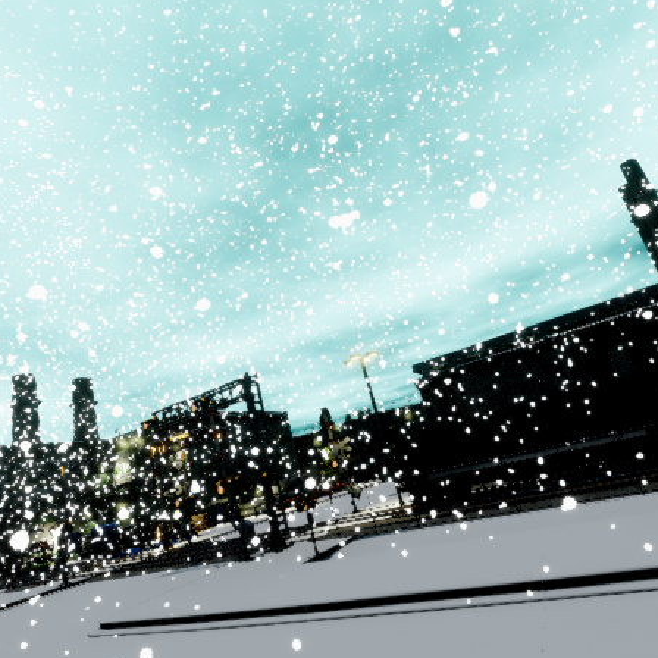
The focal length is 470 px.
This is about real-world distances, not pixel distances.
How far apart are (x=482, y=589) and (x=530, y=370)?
33.7m

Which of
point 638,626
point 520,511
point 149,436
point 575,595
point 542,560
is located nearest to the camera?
point 638,626

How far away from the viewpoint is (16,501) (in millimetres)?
54453

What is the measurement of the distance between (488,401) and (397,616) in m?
34.2

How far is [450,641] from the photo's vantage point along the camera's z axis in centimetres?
852

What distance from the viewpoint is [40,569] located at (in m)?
46.8

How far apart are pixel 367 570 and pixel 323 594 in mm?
2096

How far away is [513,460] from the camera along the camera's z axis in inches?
952

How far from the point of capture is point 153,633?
13376 millimetres

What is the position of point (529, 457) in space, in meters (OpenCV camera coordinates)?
(9.58, 6.28, 23.85)

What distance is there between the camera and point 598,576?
9.58 m

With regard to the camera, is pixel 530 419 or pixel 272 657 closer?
pixel 272 657

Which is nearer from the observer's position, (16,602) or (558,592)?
(558,592)

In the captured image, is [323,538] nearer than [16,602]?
Yes

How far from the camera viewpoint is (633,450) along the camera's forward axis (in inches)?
941

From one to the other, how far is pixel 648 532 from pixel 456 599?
507 cm

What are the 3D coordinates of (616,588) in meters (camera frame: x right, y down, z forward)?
(5.21, 4.78, 9.18)

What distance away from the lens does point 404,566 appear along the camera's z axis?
541 inches

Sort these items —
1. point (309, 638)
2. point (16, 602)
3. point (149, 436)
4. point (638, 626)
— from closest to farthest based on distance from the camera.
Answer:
1. point (638, 626)
2. point (309, 638)
3. point (16, 602)
4. point (149, 436)

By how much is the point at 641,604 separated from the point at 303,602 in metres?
7.29

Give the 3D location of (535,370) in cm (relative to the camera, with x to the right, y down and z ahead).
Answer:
(1697, 354, 4101)

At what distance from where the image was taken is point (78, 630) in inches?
630

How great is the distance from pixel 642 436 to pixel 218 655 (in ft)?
65.5
